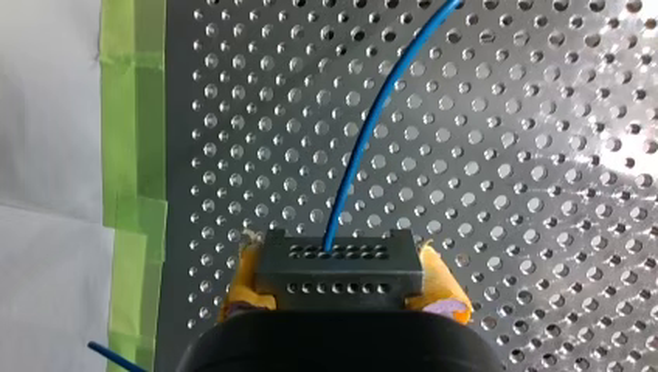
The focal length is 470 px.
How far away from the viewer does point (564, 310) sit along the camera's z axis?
30.2 centimetres

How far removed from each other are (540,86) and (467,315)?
0.694 feet

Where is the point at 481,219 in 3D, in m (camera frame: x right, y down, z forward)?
(0.099, 0.013, 0.306)

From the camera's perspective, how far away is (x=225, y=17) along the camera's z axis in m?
0.317

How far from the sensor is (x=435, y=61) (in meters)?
0.296

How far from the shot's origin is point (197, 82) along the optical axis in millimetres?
327

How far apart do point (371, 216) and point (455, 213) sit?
2.18 inches

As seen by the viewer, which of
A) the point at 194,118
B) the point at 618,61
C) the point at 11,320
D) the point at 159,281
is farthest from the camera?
the point at 11,320

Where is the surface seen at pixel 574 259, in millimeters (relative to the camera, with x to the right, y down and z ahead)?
(155, 38, 297)

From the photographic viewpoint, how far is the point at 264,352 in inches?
3.32

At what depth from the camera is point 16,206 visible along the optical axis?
0.373 meters

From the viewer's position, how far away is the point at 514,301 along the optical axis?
0.307m

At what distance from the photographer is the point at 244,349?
8.5 cm

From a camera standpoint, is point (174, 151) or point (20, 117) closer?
point (174, 151)

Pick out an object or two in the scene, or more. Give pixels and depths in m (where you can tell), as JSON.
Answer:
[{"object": "blue cable", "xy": [359, 151]}, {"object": "dark grey connector", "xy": [339, 261], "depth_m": 0.127}]

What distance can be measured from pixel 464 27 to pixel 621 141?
118mm

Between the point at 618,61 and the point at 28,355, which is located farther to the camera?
the point at 28,355

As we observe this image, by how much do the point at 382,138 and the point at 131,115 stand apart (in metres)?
0.183
